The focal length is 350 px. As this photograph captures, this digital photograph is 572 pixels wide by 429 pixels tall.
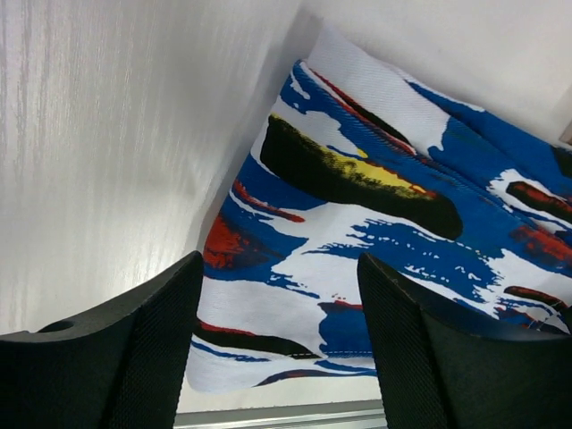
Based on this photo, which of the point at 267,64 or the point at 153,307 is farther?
the point at 267,64

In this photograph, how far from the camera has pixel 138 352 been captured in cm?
8.0

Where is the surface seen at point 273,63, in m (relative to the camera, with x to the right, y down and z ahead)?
(-0.006, -0.063, 0.143)

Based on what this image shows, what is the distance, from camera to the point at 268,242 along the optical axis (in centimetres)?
18.2

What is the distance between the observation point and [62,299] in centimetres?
18.1

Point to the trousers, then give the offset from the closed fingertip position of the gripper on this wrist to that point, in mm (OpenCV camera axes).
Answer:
[375, 206], offset (51, -24, 37)

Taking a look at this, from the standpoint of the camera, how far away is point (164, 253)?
0.181 m

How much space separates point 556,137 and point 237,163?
0.192 m

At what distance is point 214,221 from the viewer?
0.168 m

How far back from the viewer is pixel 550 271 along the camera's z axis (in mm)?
270

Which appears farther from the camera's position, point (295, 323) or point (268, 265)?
point (295, 323)

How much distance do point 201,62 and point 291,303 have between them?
0.143 m

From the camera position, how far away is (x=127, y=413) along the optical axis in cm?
7.6

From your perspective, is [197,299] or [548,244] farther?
[548,244]

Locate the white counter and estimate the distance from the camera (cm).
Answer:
(107,134), 14.1 cm

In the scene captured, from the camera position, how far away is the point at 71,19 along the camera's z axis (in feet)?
0.386

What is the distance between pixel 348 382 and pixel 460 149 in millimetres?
229

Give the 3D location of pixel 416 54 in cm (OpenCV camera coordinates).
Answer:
(5.8, -7.3, 15.6)

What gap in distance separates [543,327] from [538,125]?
230 millimetres
